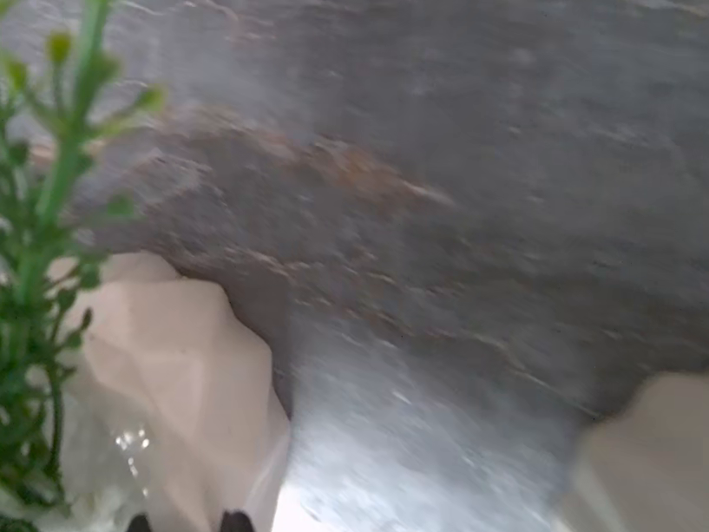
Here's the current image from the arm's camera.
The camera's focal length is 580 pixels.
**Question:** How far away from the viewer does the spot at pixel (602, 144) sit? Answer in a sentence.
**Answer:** Looking through the camera, the spot at pixel (602, 144) is about 6.3 inches away.

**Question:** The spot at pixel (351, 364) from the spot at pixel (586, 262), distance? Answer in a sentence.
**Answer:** The distance separating the spot at pixel (351, 364) and the spot at pixel (586, 262) is roughly 2.4 inches.

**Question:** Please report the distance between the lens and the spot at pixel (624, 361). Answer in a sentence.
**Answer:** The spot at pixel (624, 361) lies at roughly 6.5 inches from the camera.

